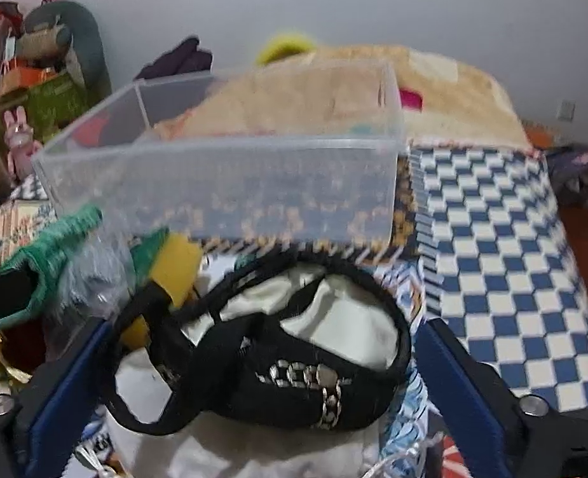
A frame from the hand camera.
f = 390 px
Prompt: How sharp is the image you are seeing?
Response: It is somewhat soft and blurry, with little fine detail.

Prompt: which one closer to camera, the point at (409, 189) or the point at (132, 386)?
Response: point at (132, 386)

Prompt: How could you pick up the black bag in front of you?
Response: Grip it by its strap

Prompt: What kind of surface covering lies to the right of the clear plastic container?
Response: A blue and white checkered cloth

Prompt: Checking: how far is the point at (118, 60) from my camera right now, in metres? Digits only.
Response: 1.621

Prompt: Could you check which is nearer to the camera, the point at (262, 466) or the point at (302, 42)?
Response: point at (262, 466)

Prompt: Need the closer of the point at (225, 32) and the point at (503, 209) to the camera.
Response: point at (503, 209)

